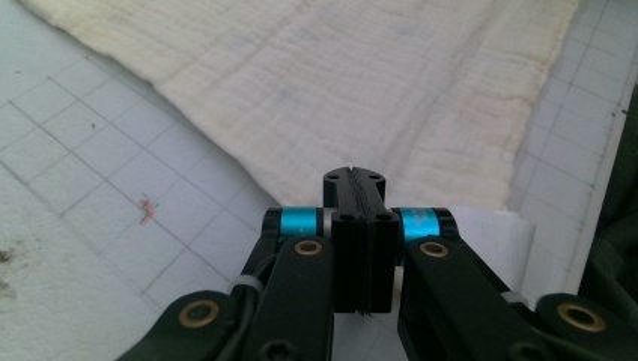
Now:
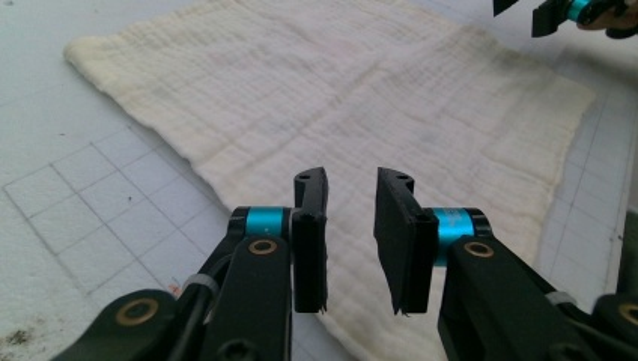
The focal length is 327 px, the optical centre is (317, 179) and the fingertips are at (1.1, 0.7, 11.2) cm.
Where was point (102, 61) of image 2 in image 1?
out of view
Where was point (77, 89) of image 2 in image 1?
[28, 26]
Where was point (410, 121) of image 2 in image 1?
[386, 16]
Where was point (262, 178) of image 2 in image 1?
[230, 94]
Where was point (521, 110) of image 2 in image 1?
out of view
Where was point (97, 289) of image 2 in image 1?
[69, 210]
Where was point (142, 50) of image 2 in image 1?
out of view
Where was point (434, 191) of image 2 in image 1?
[414, 77]
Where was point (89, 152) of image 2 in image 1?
[48, 86]
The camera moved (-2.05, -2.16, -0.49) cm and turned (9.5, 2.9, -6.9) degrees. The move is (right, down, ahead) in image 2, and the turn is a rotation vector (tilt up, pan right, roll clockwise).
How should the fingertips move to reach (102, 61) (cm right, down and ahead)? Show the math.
In image 1: out of view, so can't triangulate
Depth ~ 21.2 cm
Right of the camera ~ -14.1 cm
Down from the camera ~ -7.8 cm
Offset = (right, down, depth) - fingertips = (-14.1, -7.8, 21.2) - (1.1, 0.7, 11.2) = (-15.2, -8.5, 10.0) cm
Is that point where the fingertips would close? no
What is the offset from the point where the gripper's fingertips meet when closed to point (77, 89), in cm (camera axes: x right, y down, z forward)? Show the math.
In image 1: (28, 26)
Lens distortion: small
Without the rotation = (28, 26) rotated by (-9.5, -2.9, 6.9) degrees = (36, 50)
Parallax in x = 36 - 77 = -41 px
Pixels from centre = 36 - 317 = -281 px
Depth = (focal length * move right - pixels from centre * move ahead) / parallax = (327 * (-2.05) - (-281) * (-0.49)) / (-41) = (-670.35 - 137.69) / (-41) = -808.04 / (-41) = 19.7 cm
Right of the camera ~ -14.6 cm
Down from the camera ~ -5.5 cm
Offset = (right, down, depth) - fingertips = (-14.6, -5.5, 19.7) - (1.1, 0.7, 11.2) = (-15.7, -6.2, 8.5) cm
Is that point where the fingertips would close? no
